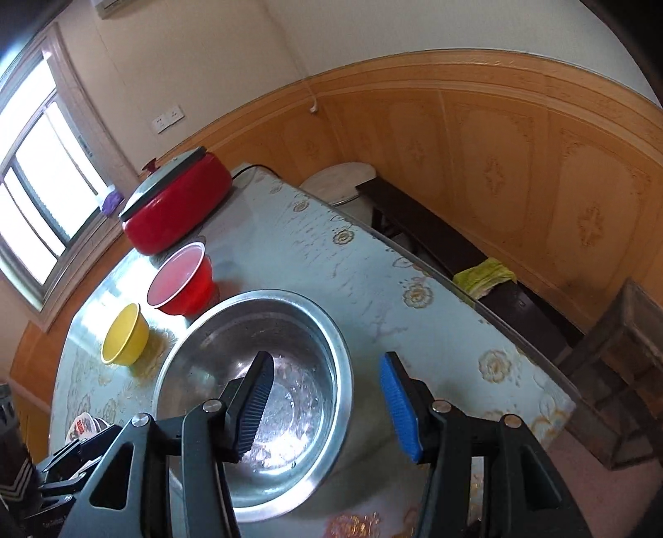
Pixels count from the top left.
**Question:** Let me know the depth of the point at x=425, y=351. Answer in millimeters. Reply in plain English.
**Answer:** The range from the camera to the point at x=425, y=351 is 190 millimeters.

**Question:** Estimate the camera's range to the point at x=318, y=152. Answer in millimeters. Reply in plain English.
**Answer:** The distance between the camera and the point at x=318, y=152 comes out to 1531 millimeters.

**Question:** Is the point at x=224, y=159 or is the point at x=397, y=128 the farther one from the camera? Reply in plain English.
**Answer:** Of the point at x=224, y=159 and the point at x=397, y=128, the more remote from the camera is the point at x=224, y=159.

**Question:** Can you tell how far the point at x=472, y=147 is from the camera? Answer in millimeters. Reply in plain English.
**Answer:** Looking through the camera, the point at x=472, y=147 is about 774 millimeters away.

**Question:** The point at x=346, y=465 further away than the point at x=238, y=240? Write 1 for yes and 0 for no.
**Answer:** 0

